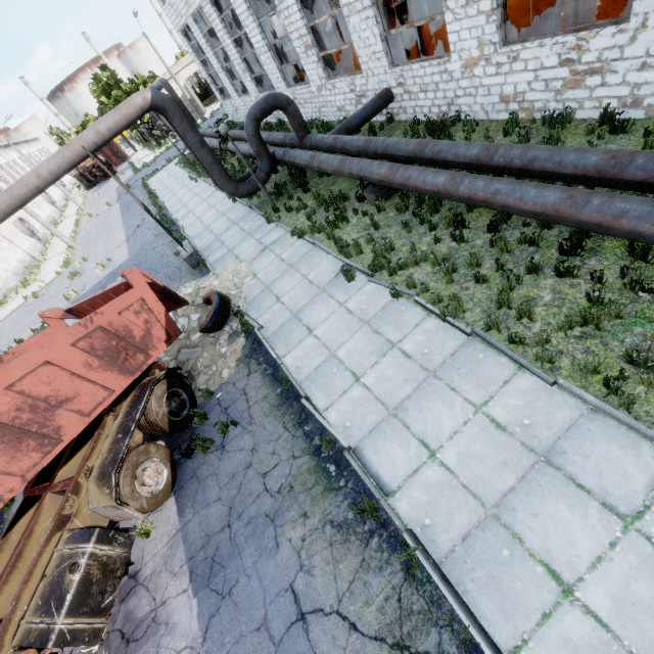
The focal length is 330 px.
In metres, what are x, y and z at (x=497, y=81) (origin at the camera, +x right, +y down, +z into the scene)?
(4.78, -6.91, 9.20)

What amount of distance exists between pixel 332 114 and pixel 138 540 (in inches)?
737

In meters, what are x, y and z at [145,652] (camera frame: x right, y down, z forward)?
(-2.87, 5.15, 5.17)

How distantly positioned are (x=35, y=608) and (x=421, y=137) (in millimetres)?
14579

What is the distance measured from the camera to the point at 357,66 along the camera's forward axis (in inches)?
677

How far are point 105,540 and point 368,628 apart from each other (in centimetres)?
425

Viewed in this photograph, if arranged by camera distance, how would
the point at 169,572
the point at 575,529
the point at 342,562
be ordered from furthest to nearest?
the point at 169,572 > the point at 342,562 > the point at 575,529

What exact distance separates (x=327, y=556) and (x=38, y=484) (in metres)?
5.92

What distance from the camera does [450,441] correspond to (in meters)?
5.02

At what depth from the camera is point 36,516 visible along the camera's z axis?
574 centimetres

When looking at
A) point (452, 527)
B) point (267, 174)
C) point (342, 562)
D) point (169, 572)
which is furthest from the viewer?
point (267, 174)

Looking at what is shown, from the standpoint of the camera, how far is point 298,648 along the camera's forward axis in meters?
4.32

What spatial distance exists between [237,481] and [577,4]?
49.0 ft

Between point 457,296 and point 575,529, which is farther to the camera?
point 457,296

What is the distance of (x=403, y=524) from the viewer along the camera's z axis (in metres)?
4.51

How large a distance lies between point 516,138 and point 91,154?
12662 mm

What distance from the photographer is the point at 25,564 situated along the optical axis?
544 cm

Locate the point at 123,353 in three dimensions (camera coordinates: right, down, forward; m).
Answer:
(-4.06, 0.52, 6.52)

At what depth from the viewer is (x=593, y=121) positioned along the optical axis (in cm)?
797

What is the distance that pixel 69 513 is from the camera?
5.66 metres

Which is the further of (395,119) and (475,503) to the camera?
(395,119)

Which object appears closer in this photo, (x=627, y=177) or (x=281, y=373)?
(x=627, y=177)

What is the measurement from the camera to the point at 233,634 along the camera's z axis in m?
4.77
